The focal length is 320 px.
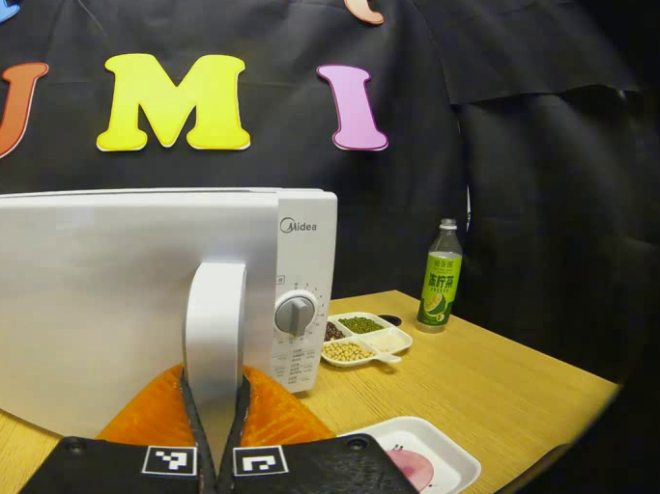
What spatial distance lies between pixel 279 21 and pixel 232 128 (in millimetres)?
402

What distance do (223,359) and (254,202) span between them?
6.6 centimetres

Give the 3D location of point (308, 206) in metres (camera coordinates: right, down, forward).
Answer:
(-0.016, -0.035, 0.236)

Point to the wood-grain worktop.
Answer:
(477, 374)

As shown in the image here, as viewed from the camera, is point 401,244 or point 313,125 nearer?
point 313,125

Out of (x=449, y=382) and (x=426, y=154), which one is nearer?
(x=449, y=382)

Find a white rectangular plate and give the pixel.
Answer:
(438, 456)

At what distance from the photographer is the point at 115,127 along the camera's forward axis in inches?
18.13

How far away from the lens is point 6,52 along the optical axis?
0.26 m

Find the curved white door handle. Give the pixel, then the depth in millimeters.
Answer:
(215, 315), 93 millimeters

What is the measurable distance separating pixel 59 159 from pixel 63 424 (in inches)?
22.81

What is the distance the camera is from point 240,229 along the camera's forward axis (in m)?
0.11

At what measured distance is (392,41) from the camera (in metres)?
0.77

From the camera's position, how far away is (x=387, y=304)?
24.82 inches

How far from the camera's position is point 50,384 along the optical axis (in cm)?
9.3

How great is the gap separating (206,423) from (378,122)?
2.632 feet

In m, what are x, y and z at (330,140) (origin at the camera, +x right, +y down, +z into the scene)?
(0.013, -0.277, 0.684)

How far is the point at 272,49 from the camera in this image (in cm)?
60.5

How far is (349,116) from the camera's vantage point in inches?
27.66

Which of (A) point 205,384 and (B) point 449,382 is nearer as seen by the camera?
(A) point 205,384
